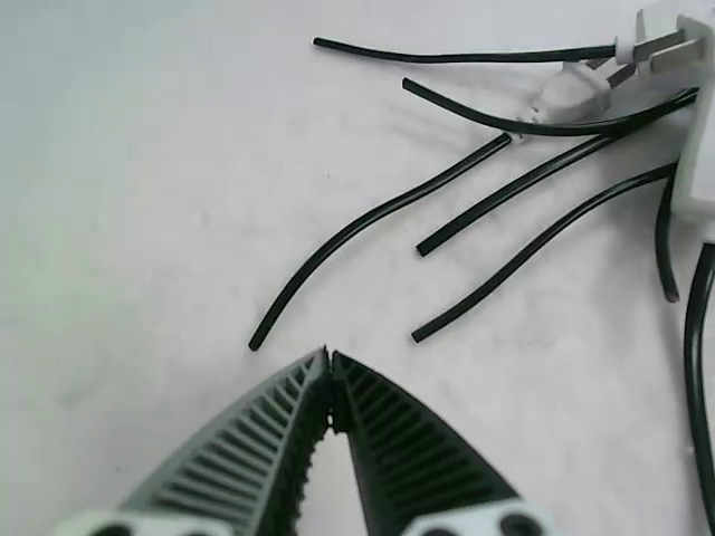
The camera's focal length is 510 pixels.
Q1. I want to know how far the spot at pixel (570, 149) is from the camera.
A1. approx. 17.1 cm

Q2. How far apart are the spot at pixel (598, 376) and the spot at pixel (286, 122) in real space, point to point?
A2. approx. 13.6 cm

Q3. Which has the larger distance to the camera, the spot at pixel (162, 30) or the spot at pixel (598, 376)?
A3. the spot at pixel (162, 30)

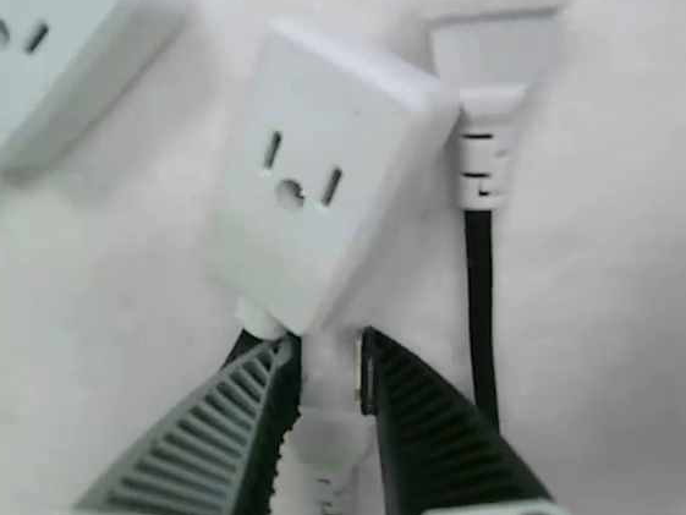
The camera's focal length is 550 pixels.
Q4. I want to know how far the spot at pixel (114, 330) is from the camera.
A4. approx. 13.2 cm

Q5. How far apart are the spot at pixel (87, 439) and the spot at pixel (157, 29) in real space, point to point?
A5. approx. 10.5 cm

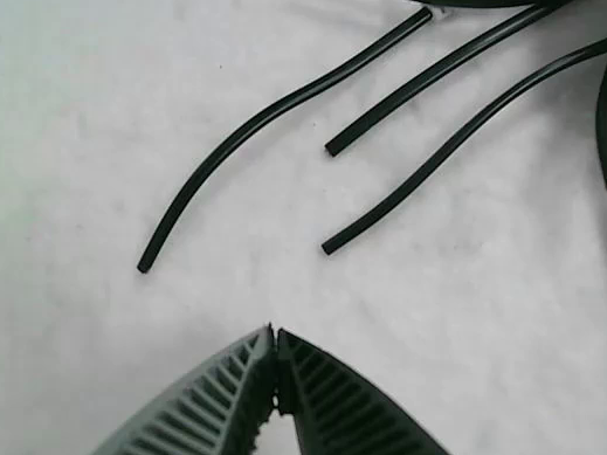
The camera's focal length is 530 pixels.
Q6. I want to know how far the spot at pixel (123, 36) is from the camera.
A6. approx. 16.9 cm

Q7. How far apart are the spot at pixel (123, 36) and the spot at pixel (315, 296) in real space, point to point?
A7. approx. 10.3 cm

